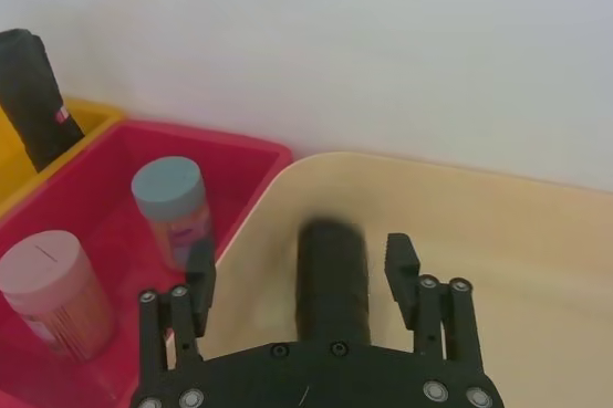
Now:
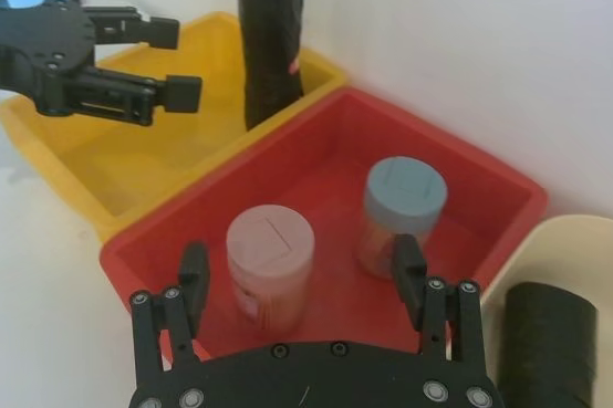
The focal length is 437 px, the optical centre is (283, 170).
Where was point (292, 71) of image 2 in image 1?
[62, 119]
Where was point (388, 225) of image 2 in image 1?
[157, 216]
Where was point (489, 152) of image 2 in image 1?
[250, 135]
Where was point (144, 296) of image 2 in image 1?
on the gripper
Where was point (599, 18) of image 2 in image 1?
[255, 4]
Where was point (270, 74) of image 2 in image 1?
[39, 127]
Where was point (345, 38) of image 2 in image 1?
[111, 80]
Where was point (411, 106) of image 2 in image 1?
[183, 120]
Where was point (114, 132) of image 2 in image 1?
out of view
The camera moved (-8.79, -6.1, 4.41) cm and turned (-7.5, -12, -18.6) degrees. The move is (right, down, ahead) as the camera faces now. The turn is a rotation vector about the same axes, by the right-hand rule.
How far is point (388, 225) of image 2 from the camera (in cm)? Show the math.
Same point in image 1: (157, 216)
Lens distortion: small
Without the rotation = (157, 216) rotated by (7.5, 12, 18.6) degrees = (252, 132)
Shift in x = 252 − 388 = -136 px
Pixels from centre = 252 − 283 = -31 px
Depth = (focal length × move right − pixels from centre × move ahead) / shift = (437 × (-8.79) − (-31) × 4.41) / (-136) = (-3841.23 − (-136.71)) / (-136) = -3704.52 / (-136) = 27.2 cm
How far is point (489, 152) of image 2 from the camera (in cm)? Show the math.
Same point in image 1: (250, 135)
Lens distortion: small
Without the rotation = (250, 135) rotated by (7.5, 12, 18.6) degrees = (364, 83)
Shift in x = 364 − 489 = -125 px
Pixels from centre = 364 − 283 = 81 px
Depth = (focal length × move right − pixels from centre × move ahead) / shift = (437 × (-8.79) − 81 × 4.41) / (-125) = (-3841.23 − 357.21) / (-125) = -4198.44 / (-125) = 33.6 cm
